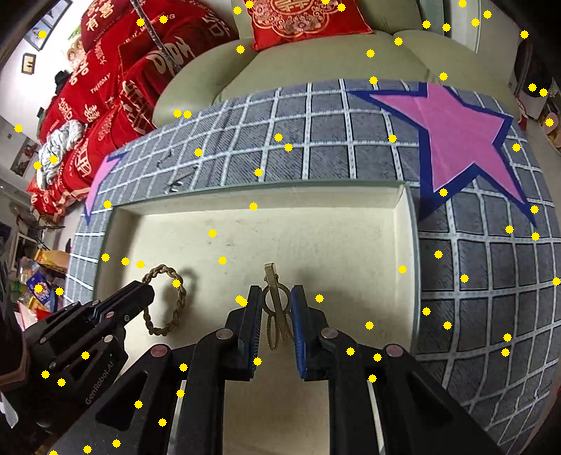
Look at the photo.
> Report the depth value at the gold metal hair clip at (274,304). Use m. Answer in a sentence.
The depth is 0.122 meters.
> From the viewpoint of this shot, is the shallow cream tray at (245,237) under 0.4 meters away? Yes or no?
yes
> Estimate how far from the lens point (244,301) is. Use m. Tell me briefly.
0.149 meters or so.
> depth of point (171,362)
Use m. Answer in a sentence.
I'd say 0.062 meters.
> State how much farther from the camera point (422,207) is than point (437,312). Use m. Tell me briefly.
Just about 0.025 meters.
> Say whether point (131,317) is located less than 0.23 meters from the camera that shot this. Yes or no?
yes
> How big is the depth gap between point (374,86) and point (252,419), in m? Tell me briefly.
Approximately 0.061 meters.
